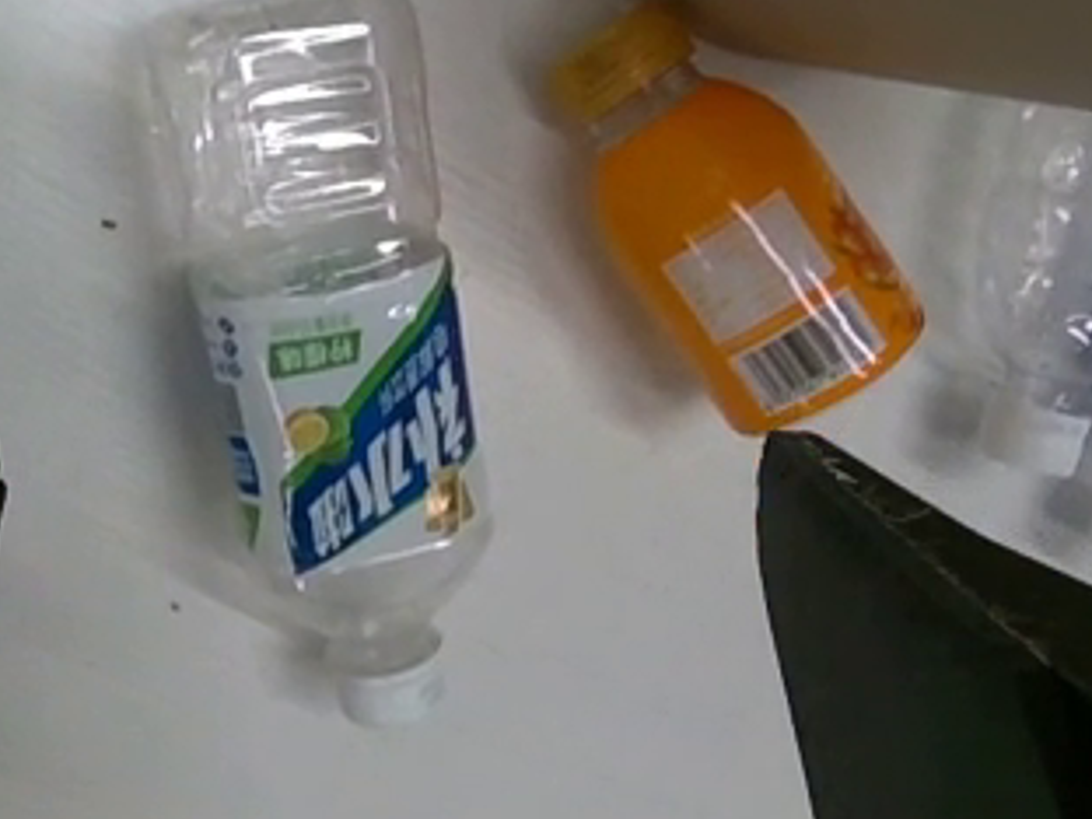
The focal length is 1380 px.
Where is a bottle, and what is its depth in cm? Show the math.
Location: (736, 236)
Endpoints: (597, 39), (849, 393)
Apparent size = sqrt((849 - 597)^2 + (393 - 39)^2) = 435 px
Physical size ≈ 11.4 cm
Distance = focal length * physical size / apparent size = 1380 * 11.4 / 435 = 36.2 cm
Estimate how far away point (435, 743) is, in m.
0.430
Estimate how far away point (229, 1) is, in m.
0.369
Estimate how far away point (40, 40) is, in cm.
35.7
